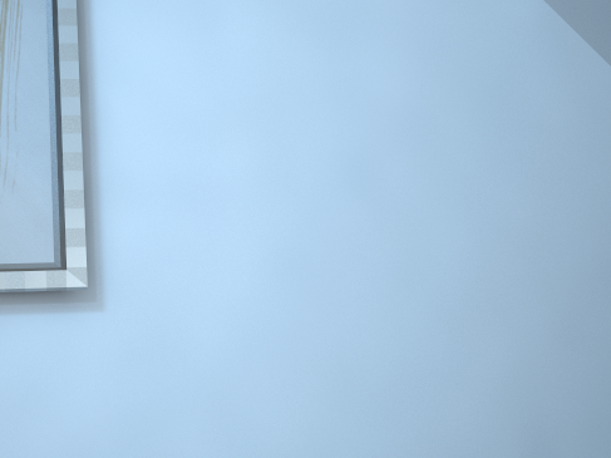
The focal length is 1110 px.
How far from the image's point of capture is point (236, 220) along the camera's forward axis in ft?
6.86

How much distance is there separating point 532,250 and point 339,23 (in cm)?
59

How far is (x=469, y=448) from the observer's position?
2.07 meters

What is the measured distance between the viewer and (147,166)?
208 cm

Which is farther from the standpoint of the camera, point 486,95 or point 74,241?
point 486,95

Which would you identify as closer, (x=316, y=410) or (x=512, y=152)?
(x=316, y=410)

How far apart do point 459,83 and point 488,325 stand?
19.6 inches

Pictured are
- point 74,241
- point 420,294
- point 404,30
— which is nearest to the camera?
point 74,241

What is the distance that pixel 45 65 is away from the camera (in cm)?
205

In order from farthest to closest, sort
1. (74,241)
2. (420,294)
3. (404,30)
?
1. (404,30)
2. (420,294)
3. (74,241)

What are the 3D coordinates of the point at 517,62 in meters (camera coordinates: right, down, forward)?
(0.43, -0.34, 2.33)

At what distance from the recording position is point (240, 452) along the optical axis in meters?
1.97

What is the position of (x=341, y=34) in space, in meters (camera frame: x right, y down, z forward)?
(0.07, -0.39, 2.25)

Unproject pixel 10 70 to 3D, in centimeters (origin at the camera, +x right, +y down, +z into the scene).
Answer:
(-55, -29, 203)

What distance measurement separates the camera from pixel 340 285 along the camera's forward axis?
2.10 m

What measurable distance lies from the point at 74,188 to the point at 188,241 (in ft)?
0.76

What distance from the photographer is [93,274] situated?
200cm

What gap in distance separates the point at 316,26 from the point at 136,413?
0.85 metres

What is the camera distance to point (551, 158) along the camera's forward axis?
229 centimetres

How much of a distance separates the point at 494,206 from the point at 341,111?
356 millimetres

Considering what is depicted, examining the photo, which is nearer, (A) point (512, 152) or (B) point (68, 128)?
(B) point (68, 128)

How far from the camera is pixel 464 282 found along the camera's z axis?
7.10 ft

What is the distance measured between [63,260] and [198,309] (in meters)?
0.26
